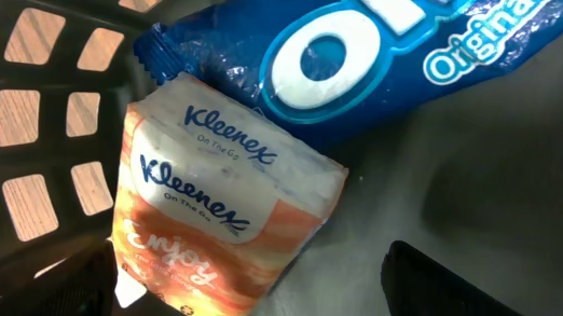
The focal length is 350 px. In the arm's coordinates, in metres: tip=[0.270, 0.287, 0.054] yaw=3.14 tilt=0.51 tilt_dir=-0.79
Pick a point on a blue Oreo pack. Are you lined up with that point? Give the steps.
Blue Oreo pack: pixel (375, 24)
Where the gripper would land: (243, 259)
Error right in the image ≈ 0.031 m
Error up in the image ≈ 0.062 m
Image right, in the arm's axes = (cos(yaw), sin(yaw)) = (cos(3.14), sin(3.14)) = (-1.000, 0.002)
Image up, in the arm's axes = (-sin(yaw), cos(yaw)) = (-0.002, -1.000)
Move = error right × image right + error up × image up = 0.031 × (-1.000, 0.002) + 0.062 × (-0.002, -1.000) = (-0.031, -0.062) m
Target = tip + move = (0.270, 0.287) + (-0.031, -0.062) = (0.239, 0.225) m
Distance to move = √((-0.031)² + (-0.062)²) = 0.069 m
Lined up (within 0.02 m)? 0.069 ≥ 0.02, so no
